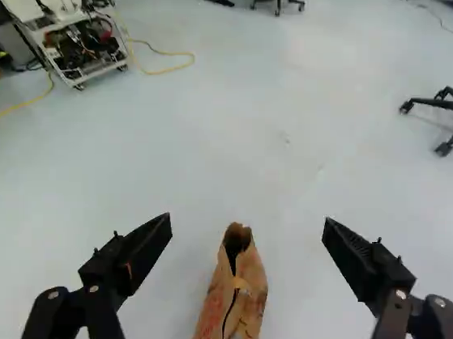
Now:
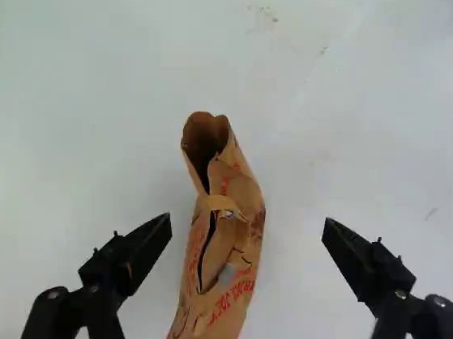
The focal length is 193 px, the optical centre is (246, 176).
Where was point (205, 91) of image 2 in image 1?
[233, 186]
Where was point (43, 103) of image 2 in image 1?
[117, 178]
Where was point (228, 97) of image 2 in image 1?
[249, 192]
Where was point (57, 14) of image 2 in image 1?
[141, 117]
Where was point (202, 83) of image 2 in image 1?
[232, 180]
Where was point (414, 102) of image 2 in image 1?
[392, 213]
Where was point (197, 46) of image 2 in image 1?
[232, 153]
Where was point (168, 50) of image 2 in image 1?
[212, 154]
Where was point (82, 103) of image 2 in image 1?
[145, 182]
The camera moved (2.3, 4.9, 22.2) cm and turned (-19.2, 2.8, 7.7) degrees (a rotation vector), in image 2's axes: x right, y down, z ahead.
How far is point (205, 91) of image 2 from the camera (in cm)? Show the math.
Same point in image 1: (233, 186)
Lens distortion: small
With the camera's turn undone = (233, 186) rotated by (19.2, -2.8, -7.7) degrees = (220, 122)
Disparity in y = 122 - 91 = 31 px
Pixels from centre = 122 - 176 = -54 px
Depth = (focal length × move down - pixels from centre × move ahead) / disparity = (193 × 4.9 - (-54) × 22.2) / 31 = (945.7 - (-1198.8)) / 31 = 2144.5 / 31 = 69.2 cm
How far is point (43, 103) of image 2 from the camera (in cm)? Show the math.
Same point in image 1: (117, 178)
Lens distortion: too large to triangulate
Depth ≈ 67.2 cm
